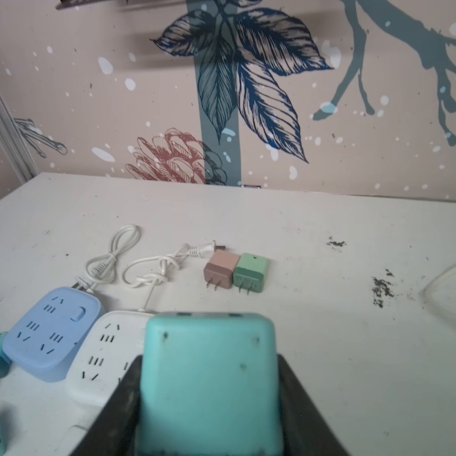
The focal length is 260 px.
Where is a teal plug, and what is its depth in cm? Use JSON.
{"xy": [250, 271], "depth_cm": 36.3}
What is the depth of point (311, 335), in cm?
31.3
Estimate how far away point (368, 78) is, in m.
0.44
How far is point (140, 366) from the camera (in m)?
0.09
